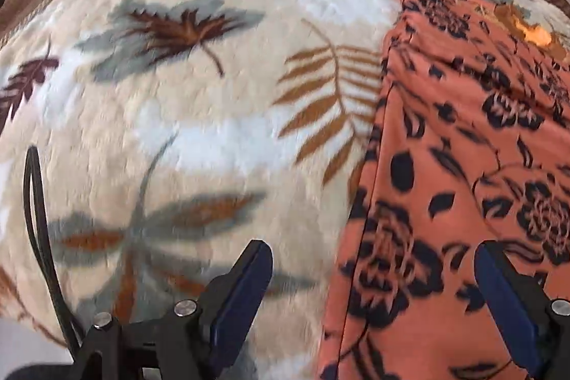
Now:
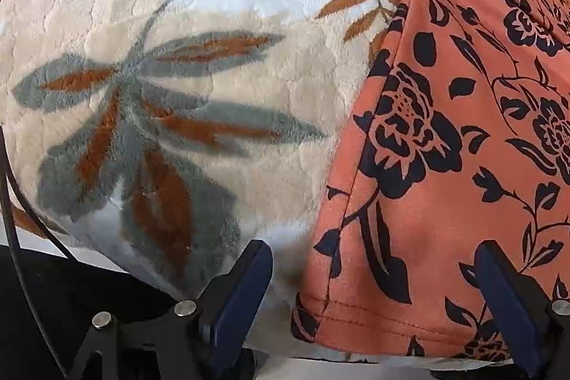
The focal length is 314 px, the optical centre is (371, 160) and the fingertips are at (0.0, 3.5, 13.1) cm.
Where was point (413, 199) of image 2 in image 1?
[400, 326]
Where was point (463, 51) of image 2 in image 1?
[441, 162]
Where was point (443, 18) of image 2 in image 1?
[419, 129]
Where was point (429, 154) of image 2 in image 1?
[411, 284]
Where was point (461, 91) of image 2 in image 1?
[441, 207]
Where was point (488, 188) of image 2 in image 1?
[471, 299]
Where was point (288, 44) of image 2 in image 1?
[271, 201]
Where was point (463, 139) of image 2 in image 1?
[445, 259]
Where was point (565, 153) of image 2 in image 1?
[553, 234]
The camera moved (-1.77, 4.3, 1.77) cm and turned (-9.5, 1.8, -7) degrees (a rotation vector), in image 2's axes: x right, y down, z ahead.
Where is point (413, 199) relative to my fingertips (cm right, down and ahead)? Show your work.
Match in image 1: (400, 326)
Lens distortion: too large to triangulate
Depth by eye: about 13.7 cm
Right of the camera = (x - centre x) * depth / focal length = (413 - 371) * 13.7 / 314 = 1.8 cm
Down from the camera = (y - centre y) * depth / focal length = (199 - 160) * 13.7 / 314 = 1.7 cm
Offset = (right, down, depth) - fingertips = (1.8, 1.7, 13.7) - (0.0, 3.5, 13.1) = (1.8, -1.8, 0.6) cm
Between the fingers? maybe
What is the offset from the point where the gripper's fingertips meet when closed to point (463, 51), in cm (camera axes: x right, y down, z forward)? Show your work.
Match in image 1: (441, 162)
Lens distortion: too large to triangulate
Depth by eye: about 19.1 cm
Right of the camera: about 6.1 cm
Down from the camera: about -7.2 cm
Offset = (right, down, depth) - fingertips = (6.1, -7.2, 19.1) - (0.0, 3.5, 13.1) = (6.1, -10.7, 6.0) cm
Between the fingers? no
